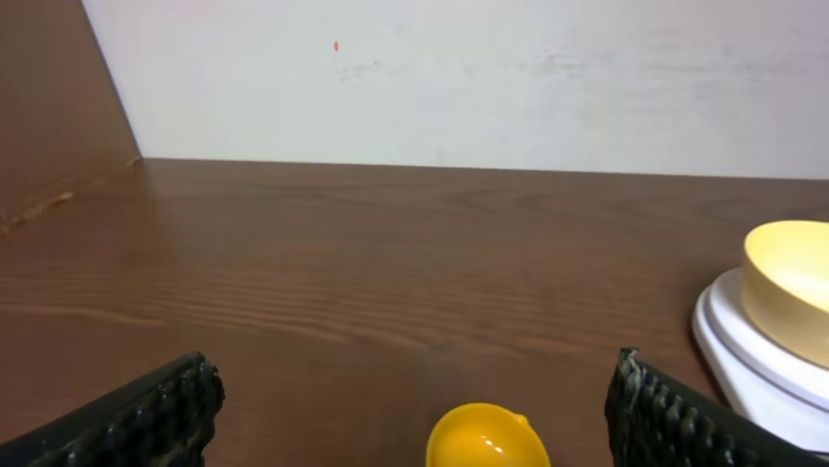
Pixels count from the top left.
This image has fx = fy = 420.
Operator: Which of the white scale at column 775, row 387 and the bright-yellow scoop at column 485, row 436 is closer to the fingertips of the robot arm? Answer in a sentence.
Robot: It's the bright-yellow scoop that's closer.
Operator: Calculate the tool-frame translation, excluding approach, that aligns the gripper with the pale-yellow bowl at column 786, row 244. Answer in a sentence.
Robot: The gripper should go 26.8 centimeters to the right and 6.8 centimeters down.
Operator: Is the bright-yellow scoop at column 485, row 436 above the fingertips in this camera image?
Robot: No.
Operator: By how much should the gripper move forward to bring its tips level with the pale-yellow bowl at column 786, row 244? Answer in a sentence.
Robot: It's 19.8 centimeters.
